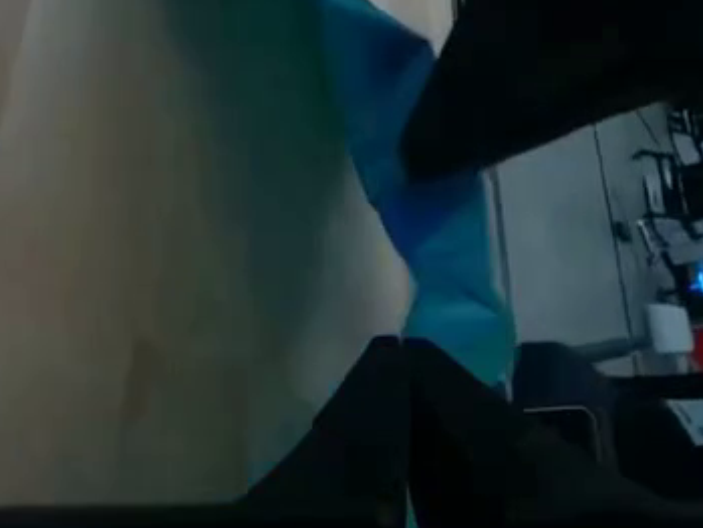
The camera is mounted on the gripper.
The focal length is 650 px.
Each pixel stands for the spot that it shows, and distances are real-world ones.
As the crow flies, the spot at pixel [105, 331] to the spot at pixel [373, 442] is 12 centimetres.
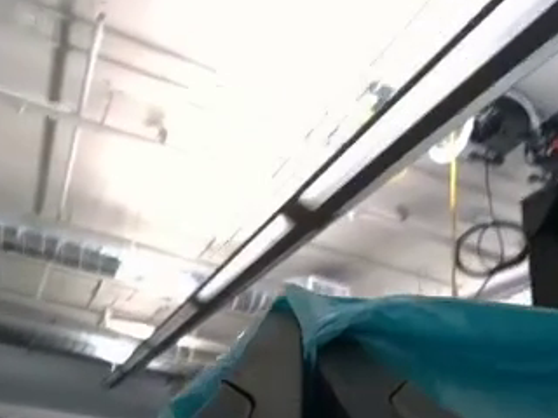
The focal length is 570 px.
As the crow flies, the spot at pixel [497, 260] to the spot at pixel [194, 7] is 219 centimetres.
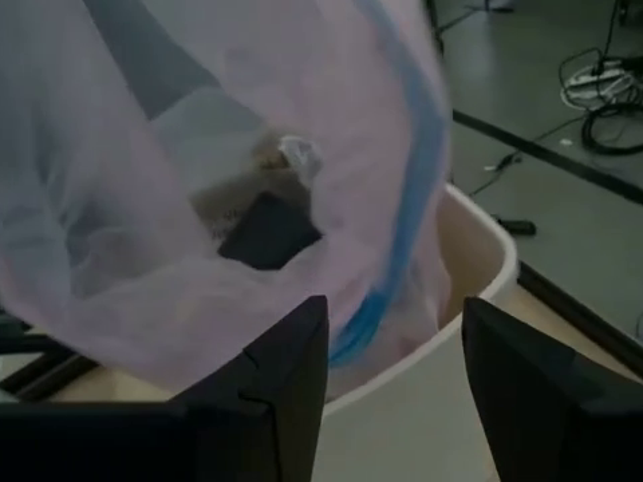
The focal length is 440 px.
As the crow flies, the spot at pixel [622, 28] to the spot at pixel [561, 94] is 73 centimetres.
